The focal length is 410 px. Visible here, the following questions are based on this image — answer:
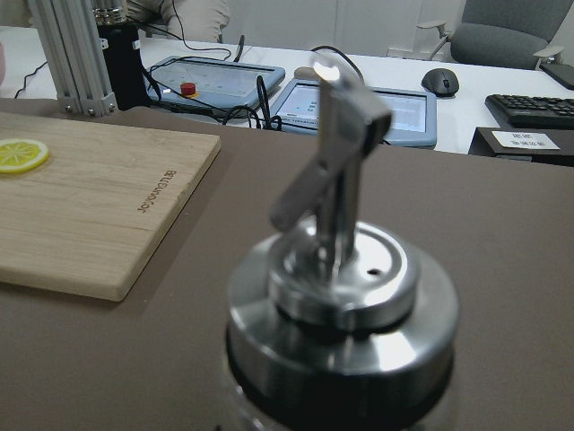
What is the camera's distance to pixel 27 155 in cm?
42.1

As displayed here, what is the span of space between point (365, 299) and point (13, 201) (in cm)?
35.4

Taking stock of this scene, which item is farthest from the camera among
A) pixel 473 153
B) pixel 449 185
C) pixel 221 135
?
pixel 473 153

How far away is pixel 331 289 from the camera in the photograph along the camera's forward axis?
0.159m

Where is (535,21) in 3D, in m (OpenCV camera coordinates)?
(1.039, -0.806, 1.730)

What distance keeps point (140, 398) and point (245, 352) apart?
0.394ft

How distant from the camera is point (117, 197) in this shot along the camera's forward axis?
38.0 centimetres

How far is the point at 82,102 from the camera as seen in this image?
531 mm

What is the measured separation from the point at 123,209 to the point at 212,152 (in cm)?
12.6

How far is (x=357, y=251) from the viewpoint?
175 millimetres

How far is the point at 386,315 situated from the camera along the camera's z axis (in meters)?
0.160

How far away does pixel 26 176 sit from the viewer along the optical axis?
0.405m

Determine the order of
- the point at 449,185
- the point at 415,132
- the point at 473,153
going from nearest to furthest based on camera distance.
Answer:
the point at 449,185 → the point at 473,153 → the point at 415,132

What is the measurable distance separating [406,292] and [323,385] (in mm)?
48

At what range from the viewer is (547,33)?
171.1 centimetres

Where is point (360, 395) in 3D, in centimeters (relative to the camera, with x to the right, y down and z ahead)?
(2.7, 6.8, 15.6)

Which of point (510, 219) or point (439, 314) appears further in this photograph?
point (510, 219)

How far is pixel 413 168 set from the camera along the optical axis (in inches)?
18.23

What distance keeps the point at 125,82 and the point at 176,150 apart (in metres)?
0.253

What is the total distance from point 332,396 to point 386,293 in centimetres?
4.4

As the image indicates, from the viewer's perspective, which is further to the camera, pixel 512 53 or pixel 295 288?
pixel 512 53

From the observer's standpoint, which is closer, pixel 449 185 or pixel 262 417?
pixel 262 417

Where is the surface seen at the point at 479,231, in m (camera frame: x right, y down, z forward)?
(0.175, 0.016, 0.379)
